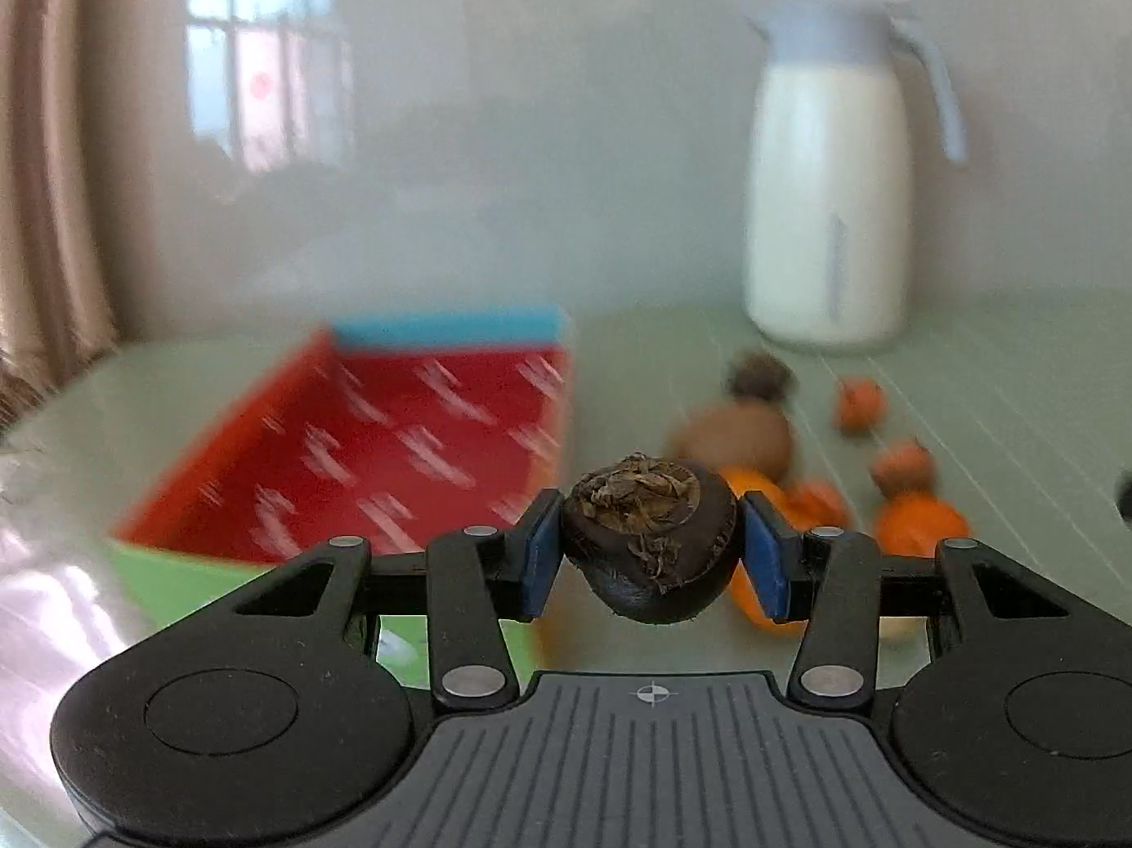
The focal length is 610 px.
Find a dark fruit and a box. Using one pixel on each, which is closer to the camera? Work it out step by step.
Dark fruit: pixel (652, 539), depth ≈ 11.5 cm
Box: pixel (369, 439), depth ≈ 34.1 cm
Depths: 11.5 < 34.1
Answer: dark fruit
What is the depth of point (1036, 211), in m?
0.541
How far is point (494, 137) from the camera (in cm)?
51.1
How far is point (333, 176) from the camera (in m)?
0.515
